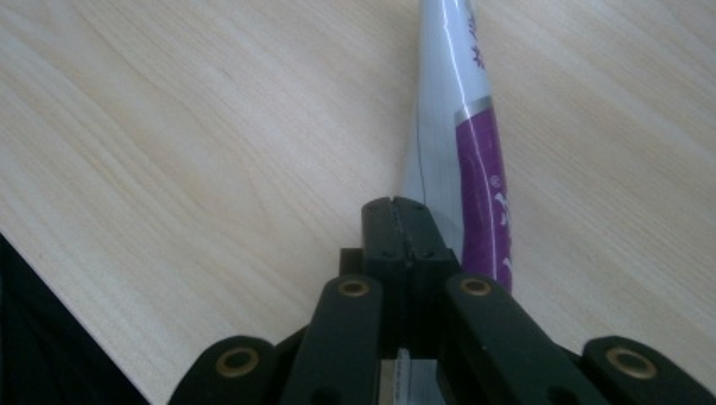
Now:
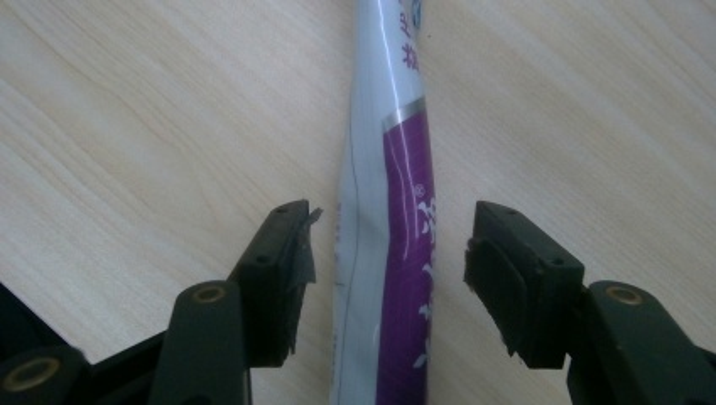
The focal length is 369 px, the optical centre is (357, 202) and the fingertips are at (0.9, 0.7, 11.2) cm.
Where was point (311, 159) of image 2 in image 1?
[367, 164]
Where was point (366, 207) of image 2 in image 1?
[436, 203]
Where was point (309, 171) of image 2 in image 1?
[365, 176]
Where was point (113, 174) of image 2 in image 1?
[169, 174]
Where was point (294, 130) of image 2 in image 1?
[350, 138]
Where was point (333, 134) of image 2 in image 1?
[389, 141]
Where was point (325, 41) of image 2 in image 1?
[381, 58]
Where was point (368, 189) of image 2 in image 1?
[438, 185]
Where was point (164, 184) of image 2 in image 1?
[218, 185]
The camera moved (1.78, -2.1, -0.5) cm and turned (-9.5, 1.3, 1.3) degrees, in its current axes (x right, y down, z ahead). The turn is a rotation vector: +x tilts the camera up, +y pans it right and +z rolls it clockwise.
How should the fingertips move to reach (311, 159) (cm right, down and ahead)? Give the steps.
Same point in image 1: (367, 164)
Lens distortion: small
With the camera's turn undone = (367, 164) rotated by (9.5, -1.3, -1.3) degrees = (357, 100)
Disparity in y = 100 - 159 = -59 px
Pixels from centre = 100 - 202 = -102 px
Depth = (focal length · move down - pixels from centre · move ahead) / disparity = (369 · (-2.1) - (-102) · (-0.5)) / (-59) = (-774.9 - 51) / (-59) = -825.9 / (-59) = 14.0 cm
Right of the camera = (x - centre x) · depth / focal length = (311 - 357) · 14.0 / 369 = -1.7 cm
Down from the camera = (y - centre y) · depth / focal length = (159 - 202) · 14.0 / 369 = -1.6 cm
From the fingertips = (right, down, depth) - fingertips = (-1.7, -1.6, 14.0) - (0.9, 0.7, 11.2) = (-2.6, -2.3, 2.8) cm
Between the fingers? no
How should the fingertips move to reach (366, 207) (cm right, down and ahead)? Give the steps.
Same point in image 1: (436, 203)
Lens distortion: small
With the camera's turn undone = (436, 203) rotated by (9.5, -1.3, -1.3) degrees = (428, 140)
Disparity in y = 140 - 207 = -67 px
Pixels from centre = 140 - 202 = -62 px
Depth = (focal length · move down - pixels from centre · move ahead) / disparity = (369 · (-2.1) - (-62) · (-0.5)) / (-67) = (-774.9 - 31) / (-67) = -805.9 / (-67) = 12.0 cm
Right of the camera = (x - centre x) · depth / focal length = (366 - 357) · 12.0 / 369 = 0.3 cm
Down from the camera = (y - centre y) · depth / focal length = (207 - 202) · 12.0 / 369 = 0.2 cm
From the fingertips = (right, down, depth) - fingertips = (0.3, 0.2, 12.0) - (0.9, 0.7, 11.2) = (-0.6, -0.5, 0.8) cm
Between the fingers? maybe
